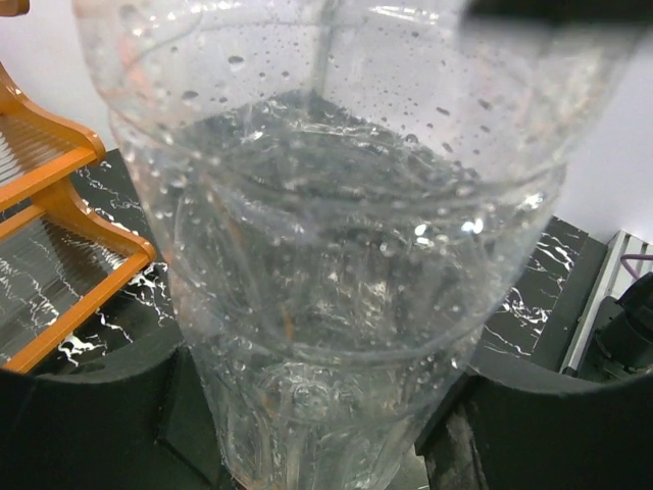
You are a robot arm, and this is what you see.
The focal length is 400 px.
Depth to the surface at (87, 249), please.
512 mm.

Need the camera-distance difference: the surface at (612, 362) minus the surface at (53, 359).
92 mm.

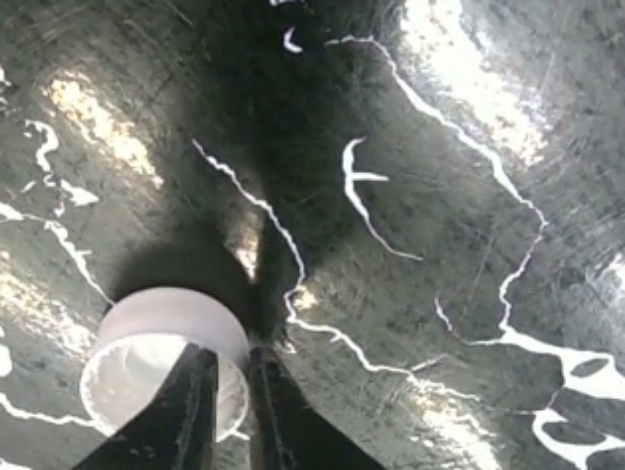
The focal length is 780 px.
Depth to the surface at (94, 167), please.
129 mm.

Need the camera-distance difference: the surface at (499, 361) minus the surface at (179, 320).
21 mm.

